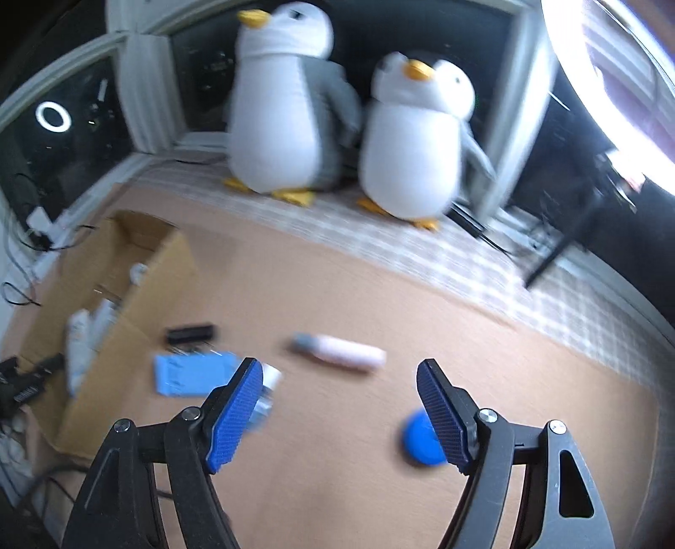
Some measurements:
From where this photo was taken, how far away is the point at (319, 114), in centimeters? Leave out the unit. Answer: 25.4
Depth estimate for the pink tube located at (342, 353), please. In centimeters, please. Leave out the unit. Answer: 20.1
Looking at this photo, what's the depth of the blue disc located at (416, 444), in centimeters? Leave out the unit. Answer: 16.4
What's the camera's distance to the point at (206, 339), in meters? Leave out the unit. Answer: 0.214
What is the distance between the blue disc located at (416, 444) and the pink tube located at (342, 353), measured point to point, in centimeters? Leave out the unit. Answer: 9.2
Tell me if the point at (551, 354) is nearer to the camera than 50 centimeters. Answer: yes
